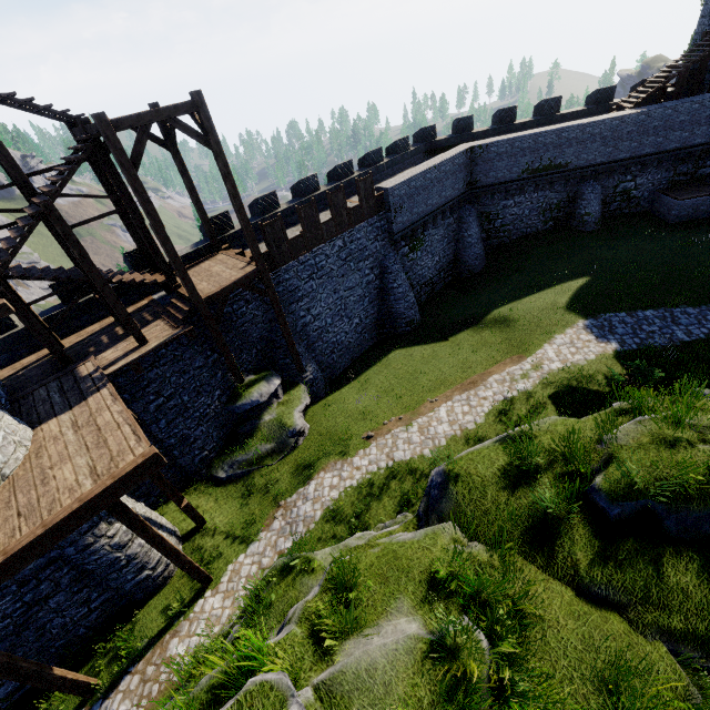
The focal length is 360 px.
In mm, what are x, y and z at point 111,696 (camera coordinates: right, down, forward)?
(-6779, 9497, 9883)

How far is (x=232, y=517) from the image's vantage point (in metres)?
14.0

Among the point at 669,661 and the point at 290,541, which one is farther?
the point at 290,541

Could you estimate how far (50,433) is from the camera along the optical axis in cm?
1004

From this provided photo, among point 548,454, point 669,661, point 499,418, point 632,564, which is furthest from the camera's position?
point 499,418

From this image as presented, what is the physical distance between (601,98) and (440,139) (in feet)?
36.7

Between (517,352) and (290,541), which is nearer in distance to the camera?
(290,541)

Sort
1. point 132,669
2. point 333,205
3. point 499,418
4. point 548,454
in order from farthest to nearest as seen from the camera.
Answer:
point 333,205, point 499,418, point 132,669, point 548,454

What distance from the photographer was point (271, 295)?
51.0 ft

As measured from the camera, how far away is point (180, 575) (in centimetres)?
1224

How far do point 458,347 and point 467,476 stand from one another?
13.4m

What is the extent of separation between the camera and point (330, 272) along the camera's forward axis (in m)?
19.0

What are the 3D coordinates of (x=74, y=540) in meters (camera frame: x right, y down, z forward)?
(-7.83, 5.19, 9.92)

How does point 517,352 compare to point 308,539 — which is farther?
point 517,352

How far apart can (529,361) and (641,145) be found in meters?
18.2

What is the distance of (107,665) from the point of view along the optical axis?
1055cm

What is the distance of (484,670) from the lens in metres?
5.03

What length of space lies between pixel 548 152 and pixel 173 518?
2917 cm

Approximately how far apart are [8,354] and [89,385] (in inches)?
212

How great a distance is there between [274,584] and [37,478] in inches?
253

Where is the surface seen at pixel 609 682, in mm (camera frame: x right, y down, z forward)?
(3645, 4693, 5082)

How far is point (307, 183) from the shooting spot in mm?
20484

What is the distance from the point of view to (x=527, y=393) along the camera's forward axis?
15047mm
